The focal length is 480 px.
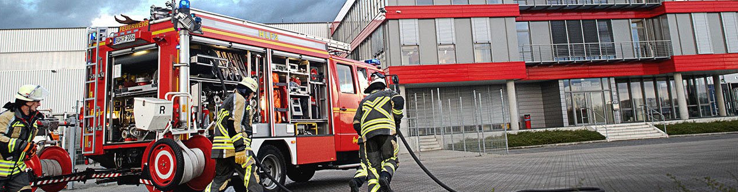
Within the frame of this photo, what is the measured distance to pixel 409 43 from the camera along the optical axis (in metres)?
24.7

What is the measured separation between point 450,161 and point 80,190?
32.8ft

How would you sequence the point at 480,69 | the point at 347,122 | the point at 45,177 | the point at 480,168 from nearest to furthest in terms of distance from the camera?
the point at 45,177, the point at 347,122, the point at 480,168, the point at 480,69

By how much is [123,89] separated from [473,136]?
14049 millimetres

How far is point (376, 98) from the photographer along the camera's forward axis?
6.03 metres

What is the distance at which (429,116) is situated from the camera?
85.7 feet

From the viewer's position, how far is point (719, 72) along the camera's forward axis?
1132 inches

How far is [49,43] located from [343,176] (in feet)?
109

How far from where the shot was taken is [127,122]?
6.99 meters

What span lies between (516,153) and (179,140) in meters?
13.8

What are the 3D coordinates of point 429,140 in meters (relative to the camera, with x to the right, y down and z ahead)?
(2.85, 2.11, 22.74)

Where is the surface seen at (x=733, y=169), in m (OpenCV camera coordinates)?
(5.82, 1.17, 7.78)

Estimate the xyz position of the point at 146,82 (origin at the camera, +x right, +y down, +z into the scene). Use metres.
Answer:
(-3.19, -0.19, 6.90)

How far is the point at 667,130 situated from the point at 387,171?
23125 mm

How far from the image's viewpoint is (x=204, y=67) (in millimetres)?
6907

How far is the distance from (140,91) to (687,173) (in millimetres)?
8263

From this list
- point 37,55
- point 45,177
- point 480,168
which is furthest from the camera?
point 37,55

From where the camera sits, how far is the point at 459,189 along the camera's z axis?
7090mm

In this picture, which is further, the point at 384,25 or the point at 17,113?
the point at 384,25

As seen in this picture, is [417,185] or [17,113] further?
[417,185]

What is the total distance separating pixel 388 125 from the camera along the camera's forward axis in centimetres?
585

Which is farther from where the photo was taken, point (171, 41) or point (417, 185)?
point (417, 185)

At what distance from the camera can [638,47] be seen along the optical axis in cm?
2761
